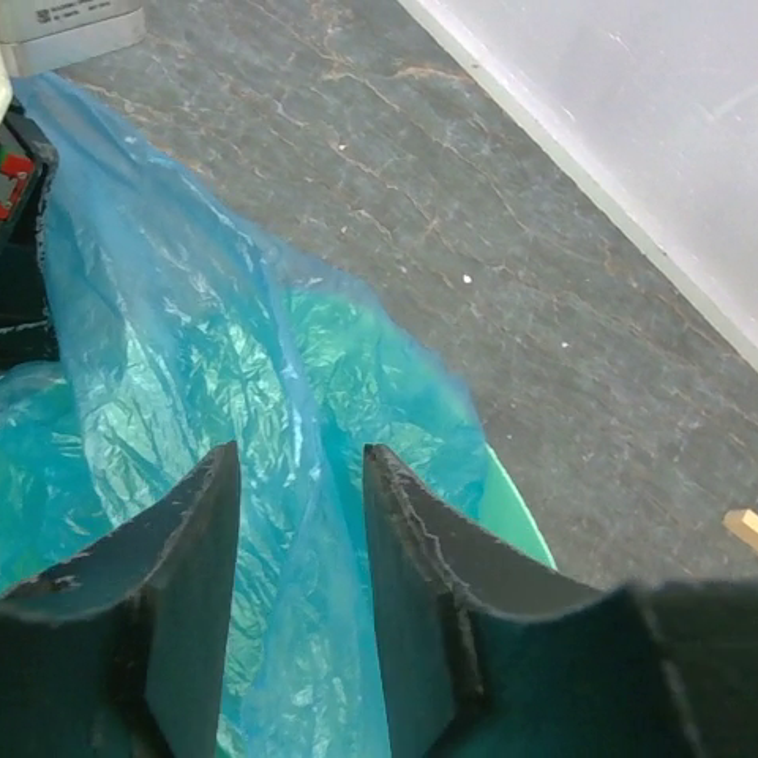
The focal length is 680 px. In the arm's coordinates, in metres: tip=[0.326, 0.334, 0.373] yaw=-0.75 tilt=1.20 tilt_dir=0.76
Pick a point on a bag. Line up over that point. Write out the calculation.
Bag: at (179, 363)
Going straight down, the gripper lands at: (272, 496)
Gap right in the image ≈ -0.029 m
Gap up in the image ≈ 0.036 m
Image right, in the arm's axes = (cos(yaw), sin(yaw)) = (cos(-0.75), sin(-0.75)) = (0.732, -0.682)
Image up, in the arm's axes = (-sin(yaw), cos(yaw)) = (0.682, 0.732)
Move = gap right · image right + gap up · image up = -0.029 · (0.732, -0.682) + 0.036 · (0.682, 0.732) = (0.003, 0.046) m
Target = tip + move = (0.326, 0.334) + (0.003, 0.046) = (0.329, 0.380) m
Distance to move = √(0.003² + 0.046²) = 0.046 m
Lined up before the move (within 0.02 m)? 0.046 ≥ 0.02, so no
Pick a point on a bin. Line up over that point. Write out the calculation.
Bin: at (515, 509)
Going straight down, the gripper lands at: (272, 496)
Gap right in the image ≈ 0.097 m
Gap up in the image ≈ 0.003 m
Image right, in the arm's axes = (cos(yaw), sin(yaw)) = (cos(-0.75), sin(-0.75)) = (0.732, -0.682)
Image up, in the arm's axes = (-sin(yaw), cos(yaw)) = (0.682, 0.732)
Move = gap right · image right + gap up · image up = 0.097 · (0.732, -0.682) + 0.003 · (0.682, 0.732) = (0.073, -0.064) m
Target = tip + move = (0.326, 0.334) + (0.073, -0.064) = (0.399, 0.270) m
Distance to move = √(0.073² + (-0.064)²) = 0.097 m
Lined up before the move (within 0.02 m)? 0.097 ≥ 0.02, so no
